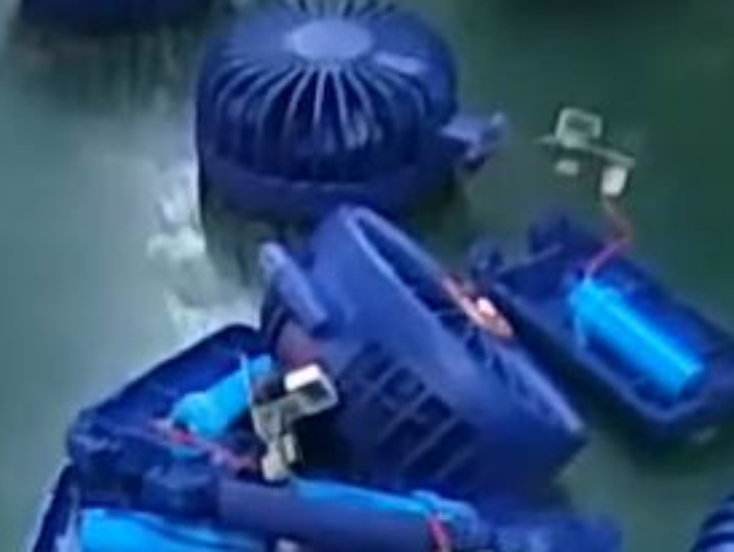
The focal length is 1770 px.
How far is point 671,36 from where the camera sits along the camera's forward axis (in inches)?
26.94

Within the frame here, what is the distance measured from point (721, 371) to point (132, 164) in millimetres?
216

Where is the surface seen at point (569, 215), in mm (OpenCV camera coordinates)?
(64, -19, 572)

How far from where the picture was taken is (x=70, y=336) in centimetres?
54.6

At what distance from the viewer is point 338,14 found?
1.983 ft

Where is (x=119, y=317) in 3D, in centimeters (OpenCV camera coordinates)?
(-7.7, 1.3, 54.9)

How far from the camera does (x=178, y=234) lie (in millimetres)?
575

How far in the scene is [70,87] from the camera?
659 mm

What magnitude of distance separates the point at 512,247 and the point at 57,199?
0.159 metres

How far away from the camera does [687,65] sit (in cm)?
67.3

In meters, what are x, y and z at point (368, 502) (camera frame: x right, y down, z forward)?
(0.000, 0.055, 0.427)

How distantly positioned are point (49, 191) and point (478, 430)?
0.231m

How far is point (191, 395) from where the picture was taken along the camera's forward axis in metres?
0.479

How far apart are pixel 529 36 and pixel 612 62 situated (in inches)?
1.73

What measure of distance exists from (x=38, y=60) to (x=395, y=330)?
0.293 metres

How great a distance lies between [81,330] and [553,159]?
162mm

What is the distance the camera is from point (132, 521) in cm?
45.6

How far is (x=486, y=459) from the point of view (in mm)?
447

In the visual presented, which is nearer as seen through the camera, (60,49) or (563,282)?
(563,282)

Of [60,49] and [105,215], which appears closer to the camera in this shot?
[105,215]
